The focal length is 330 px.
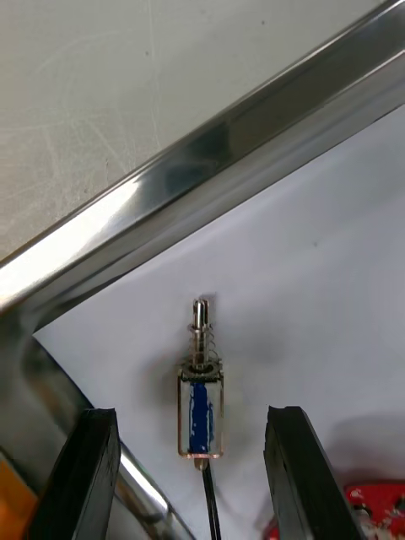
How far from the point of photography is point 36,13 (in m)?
0.105

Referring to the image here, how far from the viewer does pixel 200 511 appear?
0.444 ft

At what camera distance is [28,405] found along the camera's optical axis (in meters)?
0.112

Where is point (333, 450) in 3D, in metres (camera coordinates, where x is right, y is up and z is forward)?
(0.054, -0.074, 0.128)

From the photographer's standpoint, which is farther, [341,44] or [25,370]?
[25,370]

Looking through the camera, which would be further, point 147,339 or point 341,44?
point 147,339

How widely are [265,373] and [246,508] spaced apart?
0.200 feet

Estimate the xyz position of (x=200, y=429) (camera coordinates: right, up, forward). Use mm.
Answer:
(2, -57, 112)

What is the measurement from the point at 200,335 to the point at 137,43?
98mm

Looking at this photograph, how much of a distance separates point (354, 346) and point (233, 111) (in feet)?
0.301

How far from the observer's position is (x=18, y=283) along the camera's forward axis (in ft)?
0.298

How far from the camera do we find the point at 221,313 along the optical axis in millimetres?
119

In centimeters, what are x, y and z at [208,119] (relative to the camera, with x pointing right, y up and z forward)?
(0.5, 4.7, 10.8)

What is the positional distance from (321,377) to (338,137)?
8.5 cm

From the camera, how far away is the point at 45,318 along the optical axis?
116 millimetres

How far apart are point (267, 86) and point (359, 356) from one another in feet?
0.319

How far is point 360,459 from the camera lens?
0.419 feet

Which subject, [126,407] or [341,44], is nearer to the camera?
[341,44]

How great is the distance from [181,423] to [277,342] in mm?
43

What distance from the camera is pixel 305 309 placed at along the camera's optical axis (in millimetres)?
118

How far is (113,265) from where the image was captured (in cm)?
10.5
